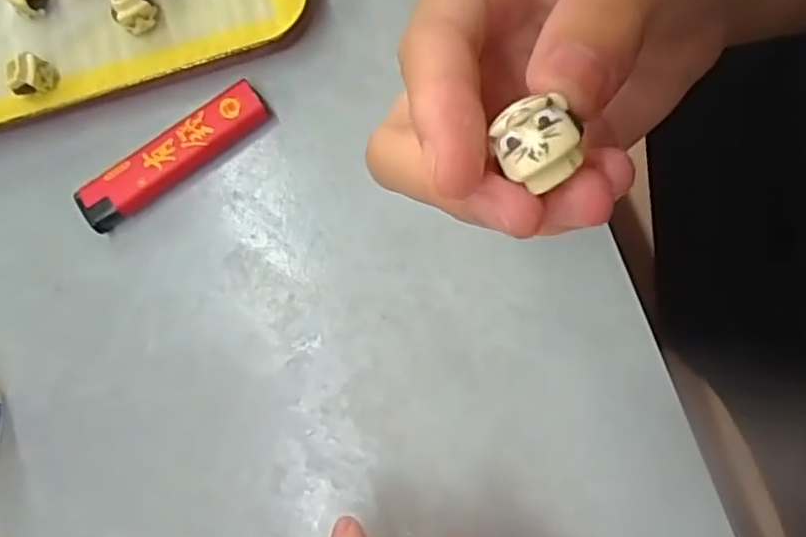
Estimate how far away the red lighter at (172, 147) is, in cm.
26.2
